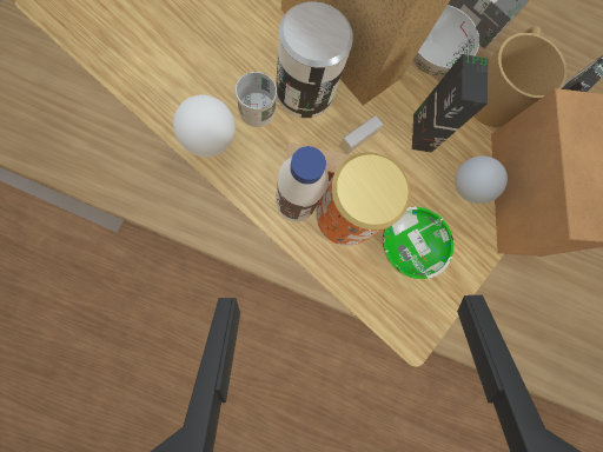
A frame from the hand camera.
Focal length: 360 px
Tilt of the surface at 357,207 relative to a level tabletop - 0°
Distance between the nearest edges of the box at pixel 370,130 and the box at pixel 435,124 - 4.6 cm
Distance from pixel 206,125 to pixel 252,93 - 10.5 cm
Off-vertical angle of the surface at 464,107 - 0°
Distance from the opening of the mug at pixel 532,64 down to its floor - 6.9 cm
